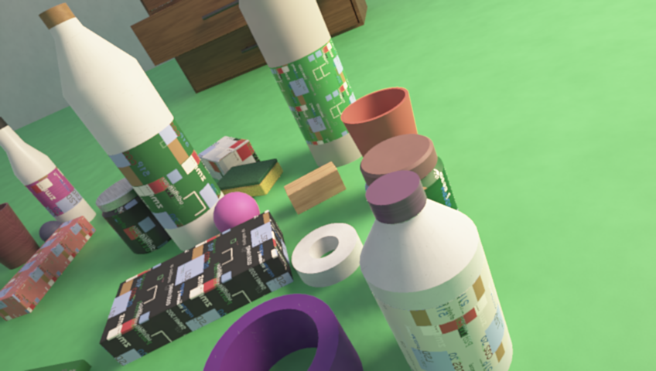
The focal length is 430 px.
Need depth of the bottle at (134, 129) from the camera.
Answer:
It's about 48 centimeters away.
Camera distance of the surface at (220, 214)?
Answer:
About 50 centimeters from the camera.
Estimate the true distance between the surface at (613, 288) and the bottle at (134, 129).
Answer:
Straight line: 47 centimeters.
Work out how far the box at (44, 268) is from the camera's viewpoint.
Answer:
Close to 65 centimeters.
